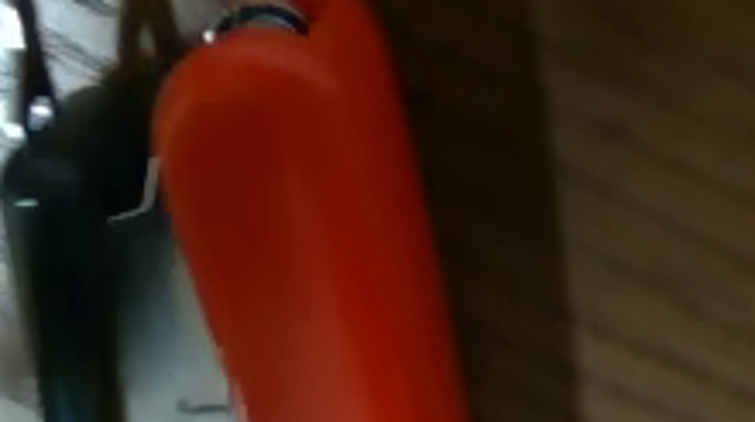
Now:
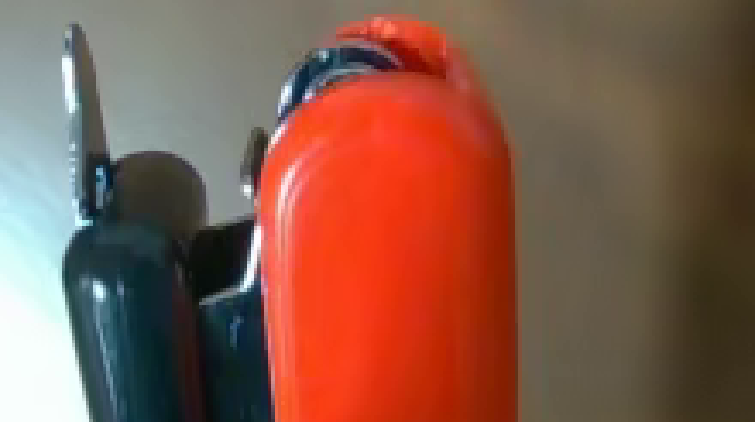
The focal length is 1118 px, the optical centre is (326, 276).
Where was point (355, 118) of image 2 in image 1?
moved
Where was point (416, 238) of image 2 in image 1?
moved
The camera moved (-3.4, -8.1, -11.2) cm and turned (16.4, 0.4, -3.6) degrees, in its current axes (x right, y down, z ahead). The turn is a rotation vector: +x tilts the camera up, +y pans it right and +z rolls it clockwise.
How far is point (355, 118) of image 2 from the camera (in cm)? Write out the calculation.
Same point in image 1: it moved, so can't triangulate
Depth: about 6.4 cm
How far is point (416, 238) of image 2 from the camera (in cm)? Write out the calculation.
Same point in image 1: it moved, so can't triangulate
Depth: about 6.5 cm
